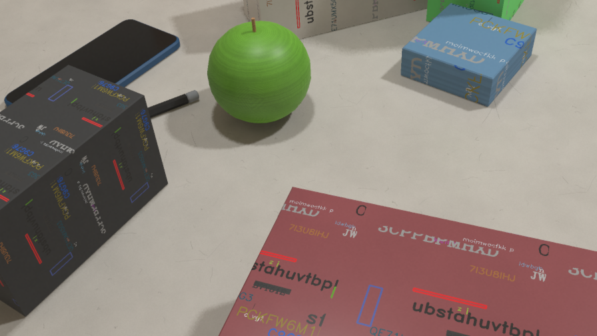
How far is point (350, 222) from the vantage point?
32.9cm

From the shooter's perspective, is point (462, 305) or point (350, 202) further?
point (350, 202)

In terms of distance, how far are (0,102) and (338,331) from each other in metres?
0.388

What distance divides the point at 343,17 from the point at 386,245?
0.319 m

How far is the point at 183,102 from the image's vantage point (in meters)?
0.527

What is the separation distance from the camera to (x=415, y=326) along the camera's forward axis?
0.934 ft

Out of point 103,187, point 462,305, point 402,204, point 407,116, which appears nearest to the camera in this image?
point 462,305

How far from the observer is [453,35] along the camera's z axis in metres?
0.532

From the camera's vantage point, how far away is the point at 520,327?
0.282 meters

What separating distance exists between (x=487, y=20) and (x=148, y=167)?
0.296 metres

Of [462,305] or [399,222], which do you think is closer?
[462,305]

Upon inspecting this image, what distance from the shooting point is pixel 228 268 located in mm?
412

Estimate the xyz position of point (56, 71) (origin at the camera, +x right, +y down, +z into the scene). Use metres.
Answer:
(-0.201, -0.081, 0.562)

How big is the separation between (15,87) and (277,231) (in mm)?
339

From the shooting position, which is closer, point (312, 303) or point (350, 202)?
point (312, 303)

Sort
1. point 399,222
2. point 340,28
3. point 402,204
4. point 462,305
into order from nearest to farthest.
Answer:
point 462,305 → point 399,222 → point 402,204 → point 340,28

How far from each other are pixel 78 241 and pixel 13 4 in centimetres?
35.8

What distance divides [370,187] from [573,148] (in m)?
0.146

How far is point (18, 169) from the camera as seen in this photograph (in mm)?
372

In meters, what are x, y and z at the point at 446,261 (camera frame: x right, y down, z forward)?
(0.067, 0.043, 0.308)

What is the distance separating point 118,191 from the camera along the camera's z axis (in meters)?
0.426

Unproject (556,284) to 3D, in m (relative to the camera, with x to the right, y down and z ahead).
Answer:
(0.113, 0.051, 0.296)

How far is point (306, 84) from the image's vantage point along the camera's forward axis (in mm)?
487
